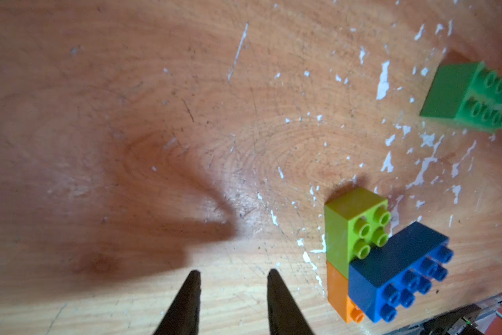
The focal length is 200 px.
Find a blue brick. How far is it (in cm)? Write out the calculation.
Pixel: (398, 268)
Edge pixels: (355, 303), (445, 236)
Apparent size = sqrt((445 - 355)^2 + (303 - 236)^2) = 112 px
Real size ≈ 7.1 cm
Depth = focal length * real size / apparent size = 200 * 7.1 / 112 = 12.7 cm
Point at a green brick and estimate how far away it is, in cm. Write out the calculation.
Pixel: (357, 214)
Edge pixels: (326, 251), (383, 197)
Apparent size = sqrt((383 - 326)^2 + (251 - 197)^2) = 79 px
Real size ≈ 5.1 cm
Depth = focal length * real size / apparent size = 200 * 5.1 / 79 = 12.9 cm
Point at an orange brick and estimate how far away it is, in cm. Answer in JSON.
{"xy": [345, 308], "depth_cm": 14.6}
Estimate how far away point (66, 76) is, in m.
0.065
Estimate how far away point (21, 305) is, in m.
0.081
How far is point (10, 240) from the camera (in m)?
0.073
